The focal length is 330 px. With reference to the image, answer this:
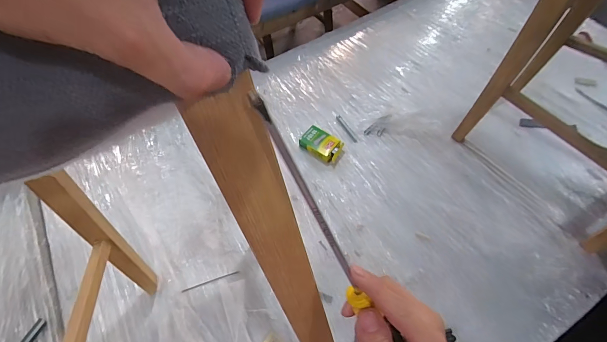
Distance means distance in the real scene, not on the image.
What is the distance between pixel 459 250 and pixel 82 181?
3.687ft

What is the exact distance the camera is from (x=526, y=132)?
3.285ft

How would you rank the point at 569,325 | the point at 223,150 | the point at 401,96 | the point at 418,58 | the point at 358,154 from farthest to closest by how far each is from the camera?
1. the point at 418,58
2. the point at 401,96
3. the point at 358,154
4. the point at 569,325
5. the point at 223,150

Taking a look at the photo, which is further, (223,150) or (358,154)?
(358,154)

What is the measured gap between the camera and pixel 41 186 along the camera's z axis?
0.533 m

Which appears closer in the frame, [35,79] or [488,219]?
[35,79]

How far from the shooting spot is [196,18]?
14.7 centimetres

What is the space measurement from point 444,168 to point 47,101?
97.7 cm

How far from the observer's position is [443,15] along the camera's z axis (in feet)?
4.569

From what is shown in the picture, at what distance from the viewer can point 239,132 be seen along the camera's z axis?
0.198 m

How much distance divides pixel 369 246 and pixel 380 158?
0.929 feet

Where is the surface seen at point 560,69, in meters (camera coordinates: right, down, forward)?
(0.885, -0.351, 1.124)

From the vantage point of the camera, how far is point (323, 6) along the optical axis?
141.0 centimetres

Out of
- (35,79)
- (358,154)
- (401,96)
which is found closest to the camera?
(35,79)

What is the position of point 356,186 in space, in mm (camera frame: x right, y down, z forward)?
(155, 44, 958)

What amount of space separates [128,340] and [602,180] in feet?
4.259

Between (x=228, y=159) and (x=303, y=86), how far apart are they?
1.021 meters

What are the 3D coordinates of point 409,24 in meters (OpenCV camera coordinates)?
(0.431, -0.598, 1.331)

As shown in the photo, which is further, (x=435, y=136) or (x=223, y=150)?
(x=435, y=136)

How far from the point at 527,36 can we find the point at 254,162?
74.2 centimetres

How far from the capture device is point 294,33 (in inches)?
91.01

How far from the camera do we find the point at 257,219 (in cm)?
24.0

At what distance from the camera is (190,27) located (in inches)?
5.79
